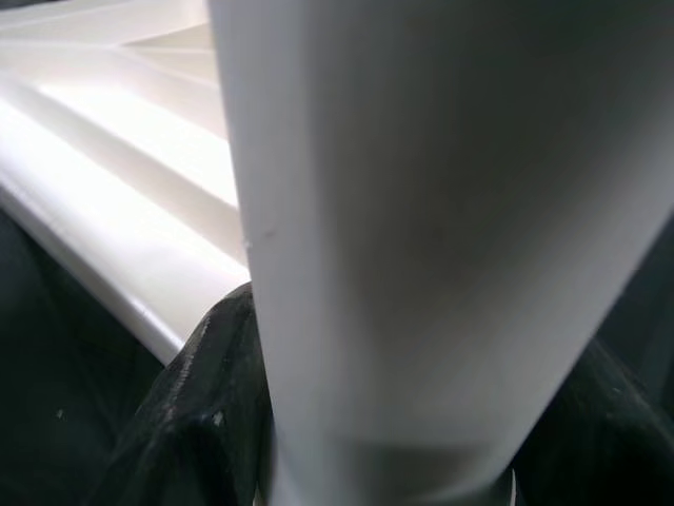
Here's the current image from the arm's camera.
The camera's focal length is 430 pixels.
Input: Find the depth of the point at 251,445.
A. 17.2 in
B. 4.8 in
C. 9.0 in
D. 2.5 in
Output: D
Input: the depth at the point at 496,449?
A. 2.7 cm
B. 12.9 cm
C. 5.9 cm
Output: C
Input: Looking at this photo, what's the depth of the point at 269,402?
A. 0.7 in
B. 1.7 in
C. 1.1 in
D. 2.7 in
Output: D
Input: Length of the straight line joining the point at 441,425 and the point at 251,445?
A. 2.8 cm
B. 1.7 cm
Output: A
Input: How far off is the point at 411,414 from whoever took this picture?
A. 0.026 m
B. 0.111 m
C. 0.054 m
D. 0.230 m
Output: C
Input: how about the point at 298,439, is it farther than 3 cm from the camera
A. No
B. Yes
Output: B
